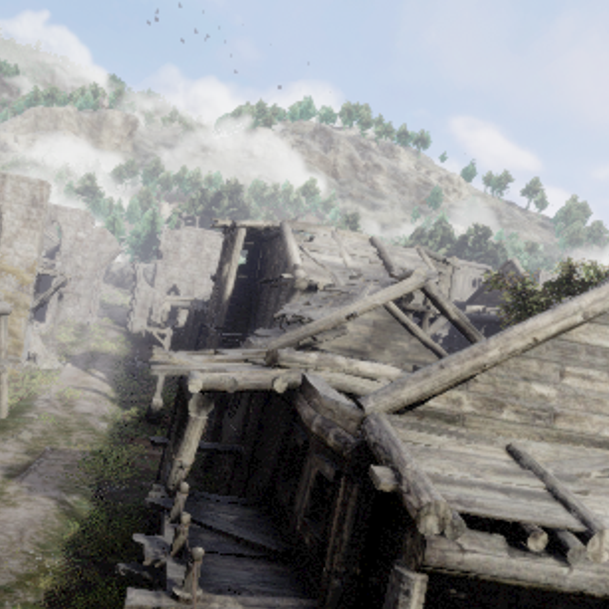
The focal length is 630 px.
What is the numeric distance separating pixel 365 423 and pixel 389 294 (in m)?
10.3

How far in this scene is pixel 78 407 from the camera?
30.1 meters

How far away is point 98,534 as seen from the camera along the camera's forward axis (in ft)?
48.4

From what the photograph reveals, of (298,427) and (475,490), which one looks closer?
(475,490)

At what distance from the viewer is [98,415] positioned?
29.2 m

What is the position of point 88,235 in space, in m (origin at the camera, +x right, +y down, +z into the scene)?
(-20.72, -6.42, 58.62)

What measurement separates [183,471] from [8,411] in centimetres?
1744

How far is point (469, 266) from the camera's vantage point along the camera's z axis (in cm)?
5410

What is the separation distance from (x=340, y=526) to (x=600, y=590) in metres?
3.29

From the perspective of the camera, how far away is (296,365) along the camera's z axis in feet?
47.4

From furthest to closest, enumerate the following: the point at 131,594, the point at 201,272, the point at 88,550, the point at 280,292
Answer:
the point at 201,272, the point at 280,292, the point at 88,550, the point at 131,594

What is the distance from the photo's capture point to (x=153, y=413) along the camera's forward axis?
30.7 m

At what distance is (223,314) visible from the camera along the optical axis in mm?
31369

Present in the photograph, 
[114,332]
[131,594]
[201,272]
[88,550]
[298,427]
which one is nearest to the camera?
[131,594]

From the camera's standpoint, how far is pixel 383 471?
827 centimetres

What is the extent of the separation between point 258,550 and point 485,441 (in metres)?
4.43

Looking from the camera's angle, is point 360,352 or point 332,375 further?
point 360,352

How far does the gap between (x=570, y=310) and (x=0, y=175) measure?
1283 inches

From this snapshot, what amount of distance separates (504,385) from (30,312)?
31.8 metres

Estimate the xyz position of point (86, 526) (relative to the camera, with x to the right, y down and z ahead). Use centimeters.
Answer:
(-559, 571, 1520)

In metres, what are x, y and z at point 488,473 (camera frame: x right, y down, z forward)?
(2.46, 2.35, 8.97)

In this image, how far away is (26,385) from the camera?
32357mm

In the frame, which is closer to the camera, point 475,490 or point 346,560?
point 475,490
